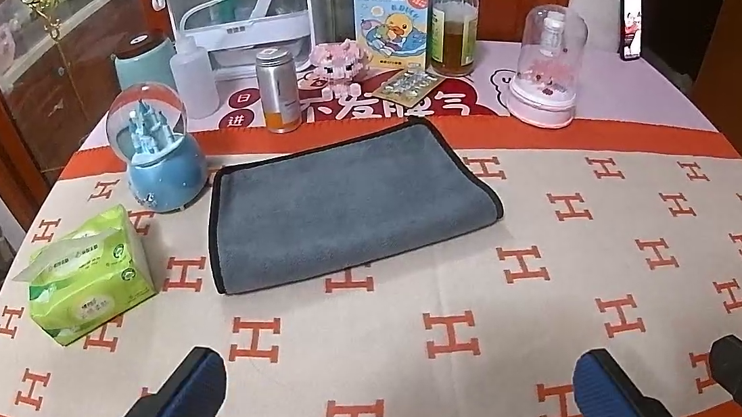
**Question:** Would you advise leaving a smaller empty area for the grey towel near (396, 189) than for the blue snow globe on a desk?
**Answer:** No

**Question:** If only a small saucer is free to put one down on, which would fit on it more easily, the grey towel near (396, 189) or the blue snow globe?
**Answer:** The blue snow globe

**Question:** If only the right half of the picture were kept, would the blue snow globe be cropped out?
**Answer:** Yes

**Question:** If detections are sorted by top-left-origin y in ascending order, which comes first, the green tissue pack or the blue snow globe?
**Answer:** The blue snow globe

